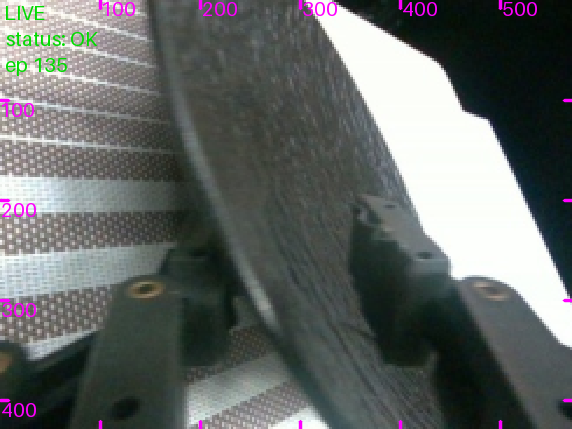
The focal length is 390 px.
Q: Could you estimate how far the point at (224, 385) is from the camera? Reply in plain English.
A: Close to 124 mm.
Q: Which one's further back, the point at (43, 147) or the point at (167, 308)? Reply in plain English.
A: The point at (43, 147), it's more distant.
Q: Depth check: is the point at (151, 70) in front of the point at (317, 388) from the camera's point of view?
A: no
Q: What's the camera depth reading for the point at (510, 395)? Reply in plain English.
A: About 54 mm.
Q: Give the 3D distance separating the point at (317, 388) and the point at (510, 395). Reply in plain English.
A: The distance is about 33 mm.
